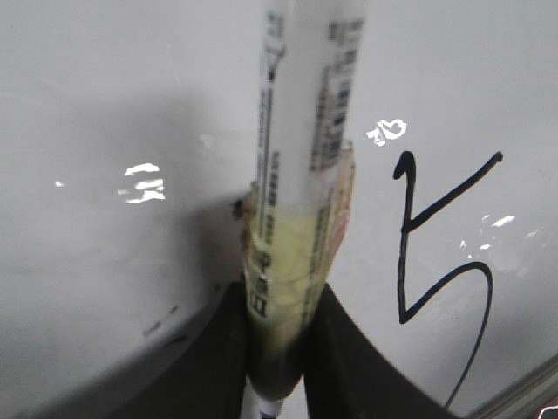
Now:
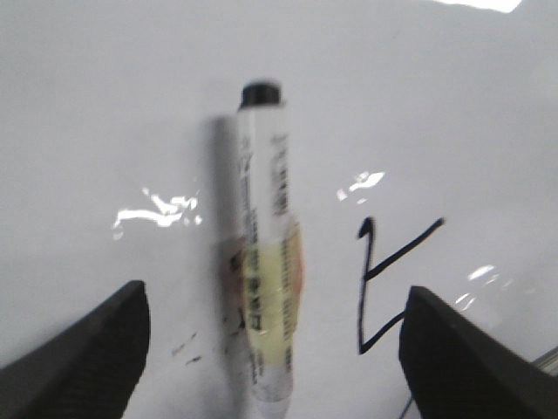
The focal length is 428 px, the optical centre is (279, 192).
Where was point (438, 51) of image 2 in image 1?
out of view
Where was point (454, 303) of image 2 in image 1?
[518, 257]
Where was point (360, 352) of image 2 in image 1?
[402, 320]
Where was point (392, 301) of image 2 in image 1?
[441, 257]
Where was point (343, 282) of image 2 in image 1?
[376, 234]
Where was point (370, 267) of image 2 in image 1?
[411, 215]
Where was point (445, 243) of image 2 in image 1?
[509, 181]
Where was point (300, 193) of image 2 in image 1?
hidden
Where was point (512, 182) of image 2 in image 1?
out of view
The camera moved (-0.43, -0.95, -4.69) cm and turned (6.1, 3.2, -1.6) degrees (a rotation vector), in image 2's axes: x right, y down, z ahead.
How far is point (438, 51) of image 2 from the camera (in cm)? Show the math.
Same point in image 1: out of view, so can't triangulate
Estimated depth ~ 20.3 cm
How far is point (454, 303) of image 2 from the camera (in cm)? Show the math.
Same point in image 1: (518, 257)
Lens distortion: small
Corrected for the turn = (518, 257) rotated by (-6.1, -3.2, 1.6) degrees = (490, 308)
Disparity in x = 490 - 454 = 36 px
Pixels from centre = 490 - 279 = 211 px
Depth = (focal length * move right - pixels from centre * move ahead) / disparity = (428 * (-0.43) - 211 * (-4.69)) / 36 = (-184.04 - (-989.59)) / 36 = 805.55 / 36 = 22.4 cm
